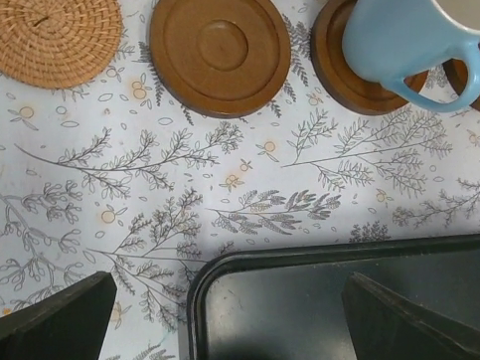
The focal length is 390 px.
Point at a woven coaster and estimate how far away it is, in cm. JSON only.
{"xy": [50, 38], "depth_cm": 26.2}
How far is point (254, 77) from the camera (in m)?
0.30
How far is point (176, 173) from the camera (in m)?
0.29
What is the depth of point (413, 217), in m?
0.34
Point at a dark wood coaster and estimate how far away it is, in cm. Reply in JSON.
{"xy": [220, 40], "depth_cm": 29.4}
